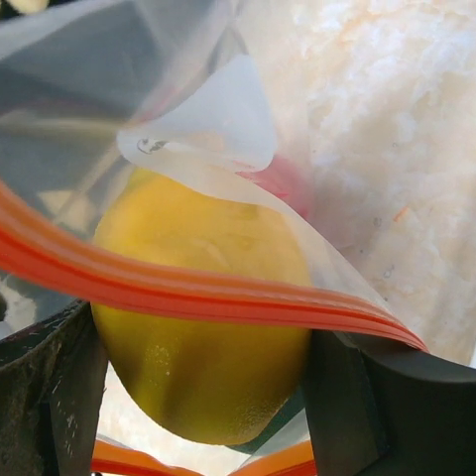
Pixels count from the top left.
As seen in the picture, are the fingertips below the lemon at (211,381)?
No.
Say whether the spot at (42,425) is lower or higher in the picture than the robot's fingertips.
Lower.
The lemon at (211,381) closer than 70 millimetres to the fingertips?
Yes.
